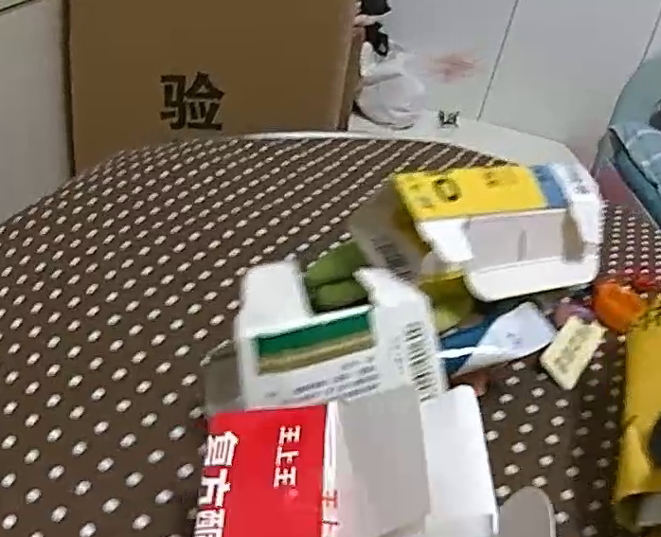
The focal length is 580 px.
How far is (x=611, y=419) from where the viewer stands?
8.84 inches

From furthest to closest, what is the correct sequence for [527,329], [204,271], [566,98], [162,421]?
[566,98]
[204,271]
[527,329]
[162,421]

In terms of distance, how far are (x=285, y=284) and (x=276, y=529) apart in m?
0.076

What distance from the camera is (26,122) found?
81.4 cm

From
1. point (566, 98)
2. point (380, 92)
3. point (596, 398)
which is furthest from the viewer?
point (566, 98)

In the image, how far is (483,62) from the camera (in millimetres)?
1536

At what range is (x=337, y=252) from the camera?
247mm

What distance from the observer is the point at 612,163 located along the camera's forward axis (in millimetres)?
1549

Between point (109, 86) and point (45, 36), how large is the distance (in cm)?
14.7

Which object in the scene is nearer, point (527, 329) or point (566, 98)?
point (527, 329)

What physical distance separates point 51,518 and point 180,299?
115 mm

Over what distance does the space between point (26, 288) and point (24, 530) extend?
128 mm

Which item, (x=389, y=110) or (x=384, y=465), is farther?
(x=389, y=110)

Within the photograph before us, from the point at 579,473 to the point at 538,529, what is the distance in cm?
13.3

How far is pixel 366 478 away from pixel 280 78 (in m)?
0.863

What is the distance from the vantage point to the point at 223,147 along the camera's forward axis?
38.8cm

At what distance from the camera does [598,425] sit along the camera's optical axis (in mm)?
220

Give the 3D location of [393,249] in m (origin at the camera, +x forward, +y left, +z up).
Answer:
(0.218, -0.023, 0.007)

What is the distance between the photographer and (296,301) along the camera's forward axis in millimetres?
168

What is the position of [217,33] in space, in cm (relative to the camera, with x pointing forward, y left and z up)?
(85.1, 17.2, 37.7)

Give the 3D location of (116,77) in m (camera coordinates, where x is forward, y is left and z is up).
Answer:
(0.894, 0.347, 0.337)

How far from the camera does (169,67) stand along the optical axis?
0.884 metres

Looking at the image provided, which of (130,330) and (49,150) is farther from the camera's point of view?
(49,150)
